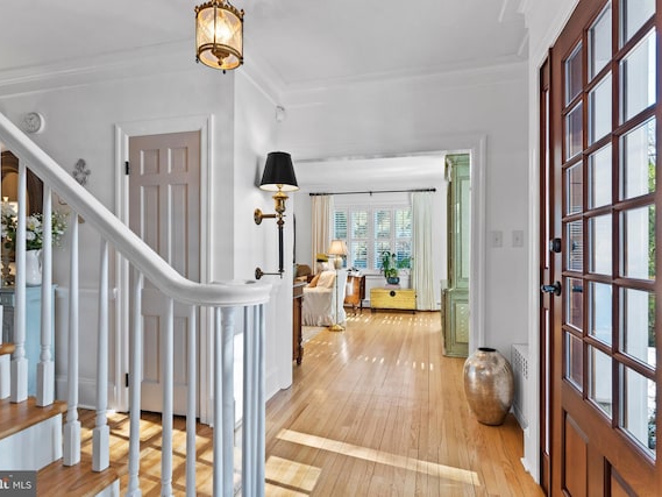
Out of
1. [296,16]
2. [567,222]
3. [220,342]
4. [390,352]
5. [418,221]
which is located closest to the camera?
[220,342]

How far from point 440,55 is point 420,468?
2.62 metres

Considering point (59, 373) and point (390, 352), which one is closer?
point (59, 373)

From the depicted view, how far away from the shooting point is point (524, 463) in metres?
2.09

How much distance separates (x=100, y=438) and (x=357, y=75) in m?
2.80

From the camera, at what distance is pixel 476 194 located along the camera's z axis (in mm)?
2886

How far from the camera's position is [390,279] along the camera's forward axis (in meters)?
7.42

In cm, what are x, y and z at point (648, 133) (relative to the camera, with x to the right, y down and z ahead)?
(83, -30, 103)

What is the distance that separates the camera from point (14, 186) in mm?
3019

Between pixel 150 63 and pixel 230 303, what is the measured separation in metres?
2.37

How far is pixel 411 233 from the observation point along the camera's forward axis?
7.60m

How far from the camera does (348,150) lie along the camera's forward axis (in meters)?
3.12

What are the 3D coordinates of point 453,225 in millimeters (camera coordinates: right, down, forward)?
(1366, -261, 4390)

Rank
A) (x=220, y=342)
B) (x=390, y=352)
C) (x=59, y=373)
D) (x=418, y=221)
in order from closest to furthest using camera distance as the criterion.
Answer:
(x=220, y=342) < (x=59, y=373) < (x=390, y=352) < (x=418, y=221)

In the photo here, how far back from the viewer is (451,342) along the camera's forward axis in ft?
13.9

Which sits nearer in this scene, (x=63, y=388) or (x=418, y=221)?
(x=63, y=388)

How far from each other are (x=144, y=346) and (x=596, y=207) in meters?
2.72

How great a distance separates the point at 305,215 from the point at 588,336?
6.95m

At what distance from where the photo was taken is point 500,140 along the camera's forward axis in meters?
2.85

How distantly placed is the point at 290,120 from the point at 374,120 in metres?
0.71

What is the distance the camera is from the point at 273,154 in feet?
9.36

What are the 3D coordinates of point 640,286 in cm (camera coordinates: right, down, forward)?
(83, 10, 105)

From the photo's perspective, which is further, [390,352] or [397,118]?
[390,352]
